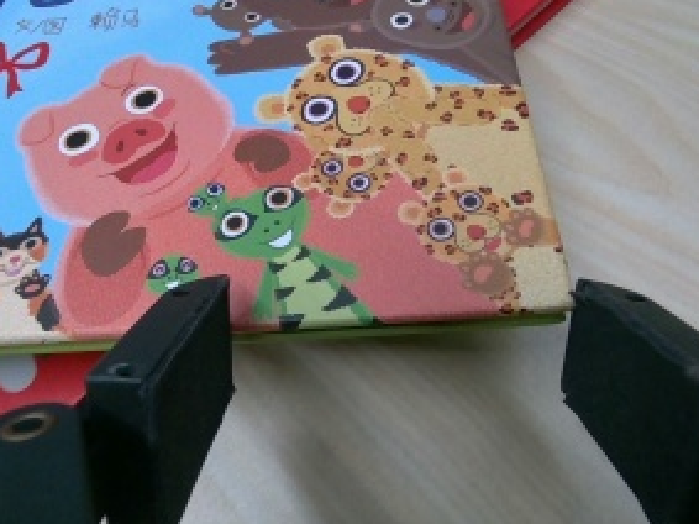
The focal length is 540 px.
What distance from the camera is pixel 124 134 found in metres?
0.121

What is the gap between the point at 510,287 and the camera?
0.301ft

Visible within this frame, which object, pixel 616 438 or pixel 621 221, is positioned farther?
pixel 621 221

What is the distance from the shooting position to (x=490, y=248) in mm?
95

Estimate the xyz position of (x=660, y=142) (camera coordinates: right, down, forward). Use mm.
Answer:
(86, -33, 149)

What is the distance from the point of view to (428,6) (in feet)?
0.450

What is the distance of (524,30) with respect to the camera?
0.566 feet

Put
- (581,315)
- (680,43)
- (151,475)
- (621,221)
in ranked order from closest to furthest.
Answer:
(151,475)
(581,315)
(621,221)
(680,43)

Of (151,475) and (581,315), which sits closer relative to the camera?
(151,475)

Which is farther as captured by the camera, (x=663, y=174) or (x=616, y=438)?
(x=663, y=174)

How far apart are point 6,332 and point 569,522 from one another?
113 millimetres

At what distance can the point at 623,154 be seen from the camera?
148mm

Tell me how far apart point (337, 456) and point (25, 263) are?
74 millimetres

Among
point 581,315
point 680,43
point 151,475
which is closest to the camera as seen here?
point 151,475

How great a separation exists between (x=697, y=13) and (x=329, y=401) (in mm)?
168

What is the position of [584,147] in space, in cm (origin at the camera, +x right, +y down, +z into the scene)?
(6.6, -3.2, 15.1)

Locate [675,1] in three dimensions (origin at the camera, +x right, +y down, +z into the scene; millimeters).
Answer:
(106, -85, 176)

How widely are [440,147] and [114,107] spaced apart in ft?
0.254

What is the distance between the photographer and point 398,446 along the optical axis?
116 mm

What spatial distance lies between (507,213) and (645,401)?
40 mm

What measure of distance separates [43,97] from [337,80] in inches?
2.91

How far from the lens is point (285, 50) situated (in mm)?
132

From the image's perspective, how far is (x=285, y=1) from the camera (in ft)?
0.474
